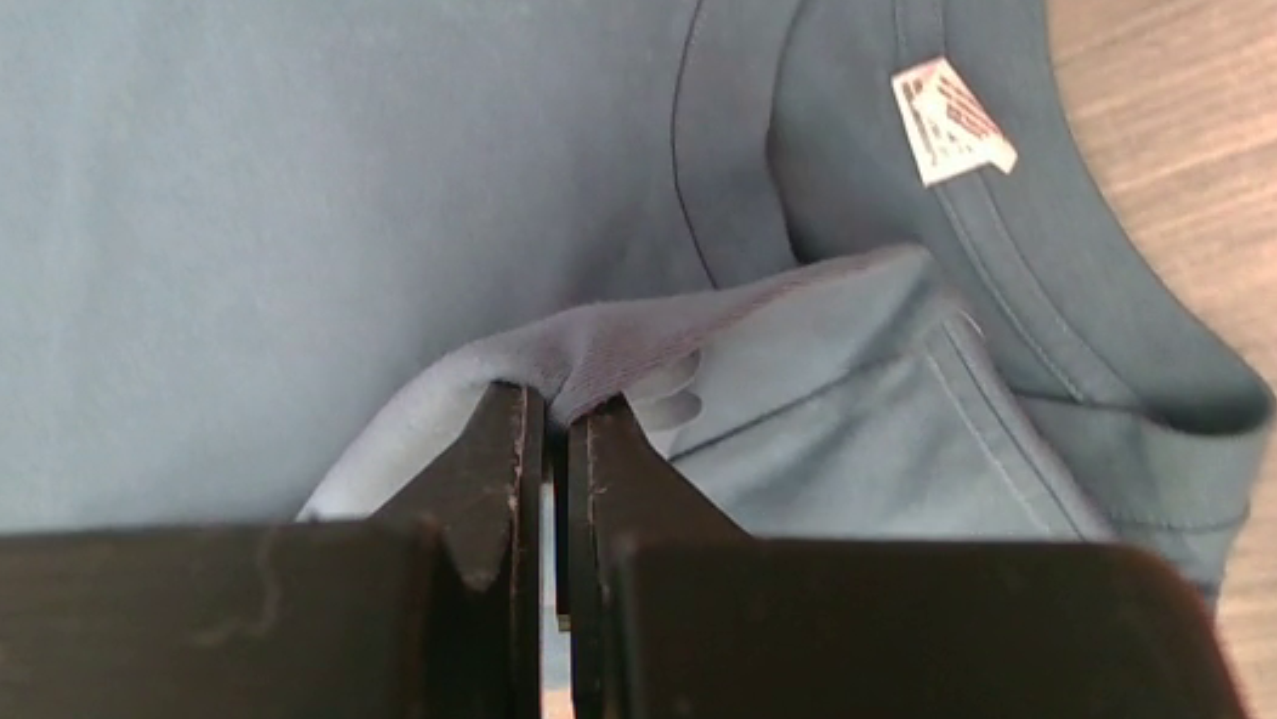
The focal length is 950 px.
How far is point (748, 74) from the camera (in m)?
0.238
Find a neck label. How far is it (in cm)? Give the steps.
Location: (948, 117)
Edges: (933, 59), (969, 170)
Apparent span = √((969 − 933)² + (170 − 59)²) = 117 px
Real span ≈ 2.7 cm
Depth = focal length × real span ÷ apparent span = 950 × 2.7 ÷ 117 = 21.9 cm
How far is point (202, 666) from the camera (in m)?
0.031
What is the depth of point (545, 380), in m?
0.131
